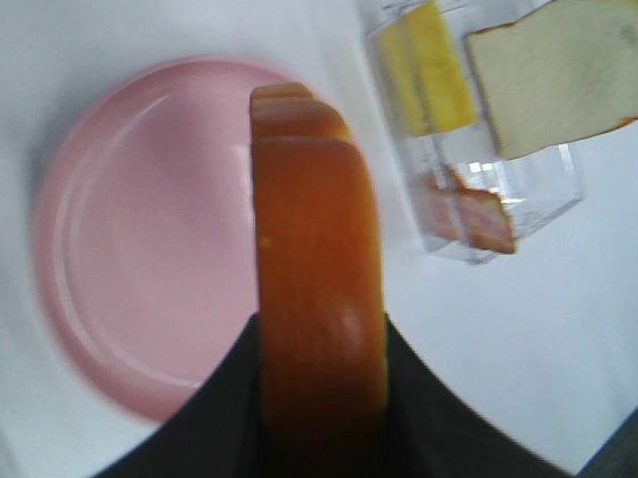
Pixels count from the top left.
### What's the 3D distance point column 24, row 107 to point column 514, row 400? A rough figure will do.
43 cm

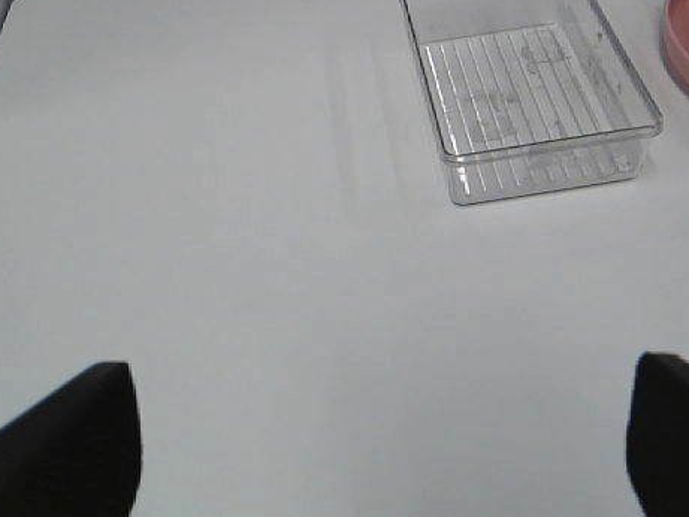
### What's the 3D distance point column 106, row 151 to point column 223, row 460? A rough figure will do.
26 cm

